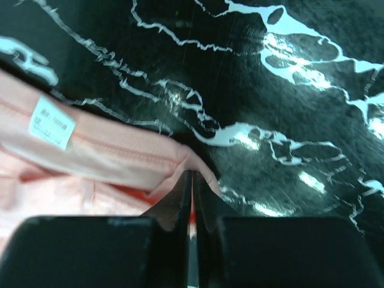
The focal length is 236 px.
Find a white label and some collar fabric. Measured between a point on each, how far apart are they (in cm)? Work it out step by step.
White label: pixel (53, 123), depth: about 13.1 cm
Collar fabric: pixel (108, 150), depth: about 14.8 cm
Offset across the image: about 2.9 cm
Depth offset = 14.8 - 13.1 = 1.7 cm
Distance = sqrt(offset across the image^2 + depth offset^2) = sqrt(2.9^2 + 1.7^2) = 3.4 cm
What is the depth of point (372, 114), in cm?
12.1
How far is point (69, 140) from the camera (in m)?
0.144
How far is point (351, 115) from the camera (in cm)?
12.3
